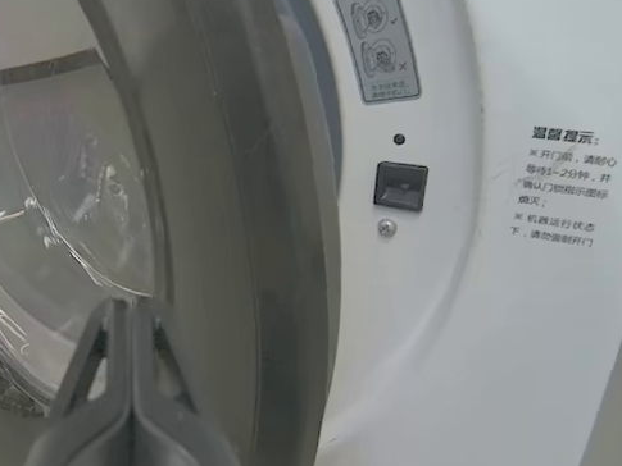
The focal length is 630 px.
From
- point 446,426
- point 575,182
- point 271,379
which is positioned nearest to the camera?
point 271,379

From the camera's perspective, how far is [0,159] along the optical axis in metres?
0.405

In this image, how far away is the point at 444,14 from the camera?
268mm

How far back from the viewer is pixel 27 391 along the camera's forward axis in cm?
40.0

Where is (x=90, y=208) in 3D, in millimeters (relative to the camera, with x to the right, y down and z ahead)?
(-140, -16, 391)

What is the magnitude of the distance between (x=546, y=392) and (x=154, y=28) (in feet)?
0.752

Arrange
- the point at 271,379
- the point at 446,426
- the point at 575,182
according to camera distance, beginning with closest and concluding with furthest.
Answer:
the point at 271,379 → the point at 575,182 → the point at 446,426

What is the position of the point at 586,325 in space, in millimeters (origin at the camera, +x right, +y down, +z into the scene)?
(102, 36, 287)

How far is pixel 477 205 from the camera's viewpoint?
0.284 m

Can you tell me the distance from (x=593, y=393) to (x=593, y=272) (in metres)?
0.054

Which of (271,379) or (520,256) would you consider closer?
(271,379)

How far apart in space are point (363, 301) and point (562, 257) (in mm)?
93

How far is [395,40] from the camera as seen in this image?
0.280 meters

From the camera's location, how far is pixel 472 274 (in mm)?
294

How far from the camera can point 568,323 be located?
11.37 inches

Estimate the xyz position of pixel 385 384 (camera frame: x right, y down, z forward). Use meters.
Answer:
(0.034, 0.075, 0.341)

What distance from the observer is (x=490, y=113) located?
265 millimetres

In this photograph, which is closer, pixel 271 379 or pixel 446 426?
pixel 271 379

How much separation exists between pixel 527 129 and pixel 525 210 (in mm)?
32

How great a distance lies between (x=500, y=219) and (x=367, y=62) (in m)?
0.084

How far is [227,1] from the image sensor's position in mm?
154

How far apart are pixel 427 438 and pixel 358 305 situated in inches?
2.76
